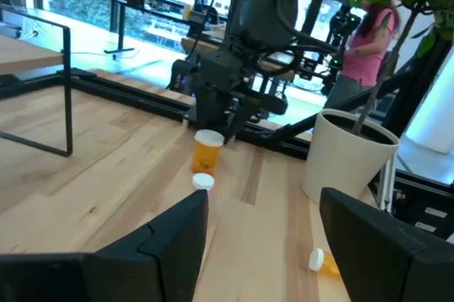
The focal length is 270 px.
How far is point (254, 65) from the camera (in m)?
0.392
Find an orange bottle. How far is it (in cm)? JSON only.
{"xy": [208, 153], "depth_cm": 42.6}
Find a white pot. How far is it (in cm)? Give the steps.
Position in the image: (346, 159)
Endpoints: (309, 152), (380, 169)
Apparent size = sqrt((380 - 309)**2 + (169 - 152)**2) = 73 px
Actual size ~ 11.2 cm
Depth = focal length * actual size / apparent size = 270 * 11.2 / 73 = 41.4 cm
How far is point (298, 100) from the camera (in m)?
3.680
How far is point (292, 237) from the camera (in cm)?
37.4
